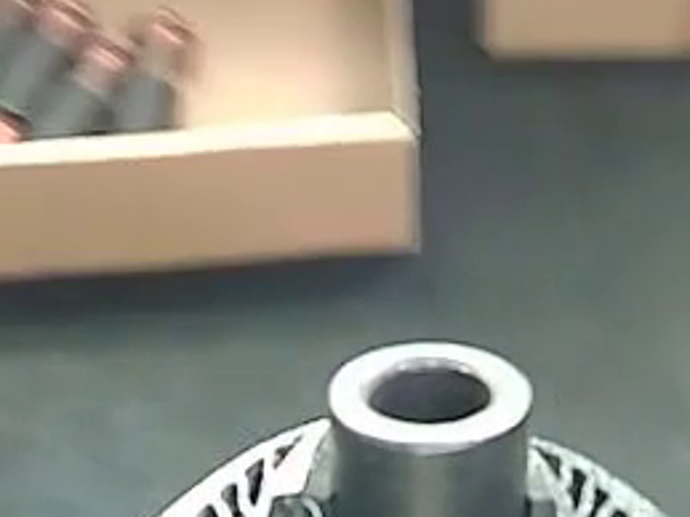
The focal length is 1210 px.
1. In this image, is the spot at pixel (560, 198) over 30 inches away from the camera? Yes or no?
no
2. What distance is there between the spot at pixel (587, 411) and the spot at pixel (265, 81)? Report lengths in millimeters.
Somewhere around 152 millimeters.
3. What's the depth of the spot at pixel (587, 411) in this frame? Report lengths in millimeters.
291 millimeters.
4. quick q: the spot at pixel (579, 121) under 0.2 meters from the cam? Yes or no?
no
